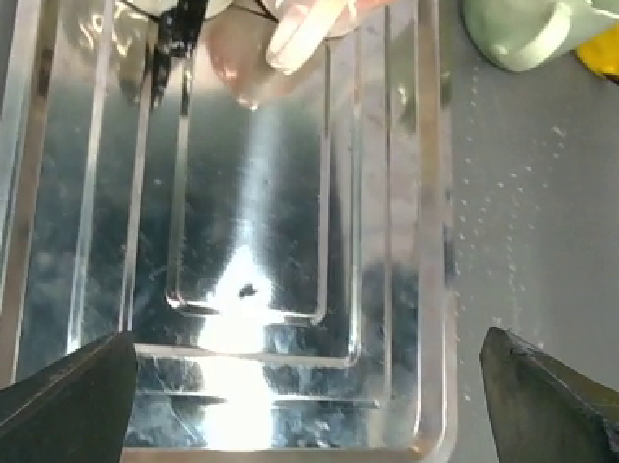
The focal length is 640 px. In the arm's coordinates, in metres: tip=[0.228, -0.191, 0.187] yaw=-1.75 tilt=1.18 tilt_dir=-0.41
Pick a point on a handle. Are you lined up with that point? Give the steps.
Handle: at (306, 25)
Spot straight below the gripper: (137, 386)
Error right in the image ≈ 0.061 m
Error up in the image ≈ 0.178 m
Image right, in the arm's axes = (cos(yaw), sin(yaw)) = (cos(-1.75), sin(-1.75)) = (-0.178, -0.984)
Image up, in the arm's axes = (-sin(yaw), cos(yaw)) = (0.984, -0.178)
Move = error right × image right + error up × image up = 0.061 × (-0.178, -0.984) + 0.178 × (0.984, -0.178) = (0.164, -0.092) m
Goal = tip + move = (0.228, -0.191) + (0.164, -0.092) = (0.392, -0.283) m
Distance to move = √(0.164² + (-0.092)²) = 0.188 m
Lined up (within 0.02 m)? 0.188 ≥ 0.02, so no
